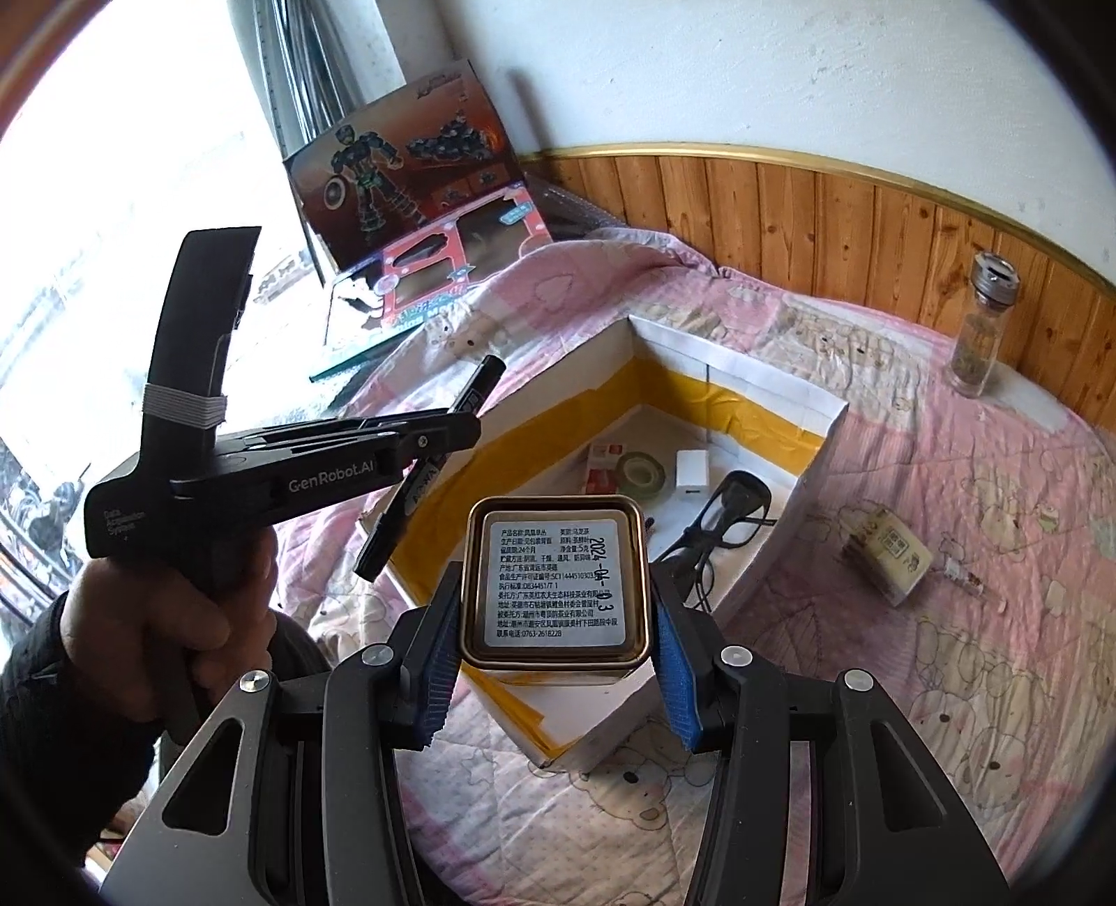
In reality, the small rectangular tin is 5 cm wide.
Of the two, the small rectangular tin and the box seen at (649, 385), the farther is the box.
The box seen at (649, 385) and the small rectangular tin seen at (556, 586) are 37 cm apart.
